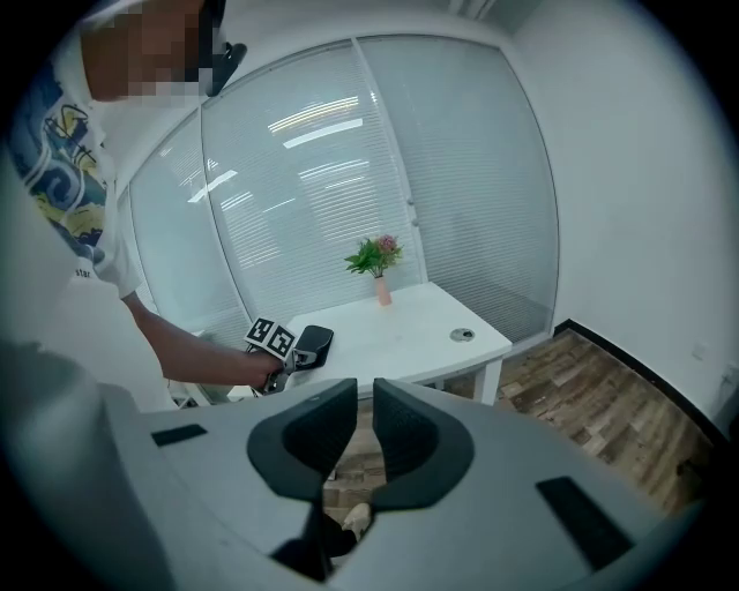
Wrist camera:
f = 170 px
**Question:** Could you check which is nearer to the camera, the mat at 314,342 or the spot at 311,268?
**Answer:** the mat at 314,342

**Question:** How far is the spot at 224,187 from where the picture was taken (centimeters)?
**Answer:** around 78.9 centimeters

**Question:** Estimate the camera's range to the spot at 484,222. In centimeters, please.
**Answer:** around 84.6 centimeters

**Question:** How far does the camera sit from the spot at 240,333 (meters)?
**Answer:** around 1.065 meters

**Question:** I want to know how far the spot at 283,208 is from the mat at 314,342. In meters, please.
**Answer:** around 0.727 meters

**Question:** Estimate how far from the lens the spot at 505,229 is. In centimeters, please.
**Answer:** around 85.1 centimeters

